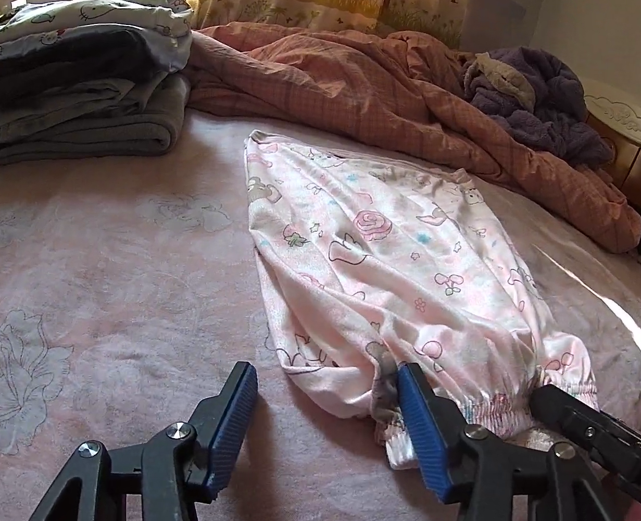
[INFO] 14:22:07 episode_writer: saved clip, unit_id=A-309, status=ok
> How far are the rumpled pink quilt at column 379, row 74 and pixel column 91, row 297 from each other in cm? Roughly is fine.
About 56 cm.
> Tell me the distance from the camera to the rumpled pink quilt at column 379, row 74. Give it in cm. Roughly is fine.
About 50 cm.
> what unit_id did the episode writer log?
The logged unit_id is A-309.
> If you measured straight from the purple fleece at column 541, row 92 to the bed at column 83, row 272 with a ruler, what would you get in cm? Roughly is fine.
About 92 cm.
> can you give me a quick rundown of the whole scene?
A pair of pale pink printed pants is spread out on a bed, with black and blue gripper jaws reaching in from the bottom edge. A stack of folded fabric sits at the top left. A rumpled salmon-colored cover and a bunched purple cloth are at the back.
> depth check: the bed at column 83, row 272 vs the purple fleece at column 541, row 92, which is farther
The purple fleece.
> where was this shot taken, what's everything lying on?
A bed with a floral sheet
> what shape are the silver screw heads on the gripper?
Round
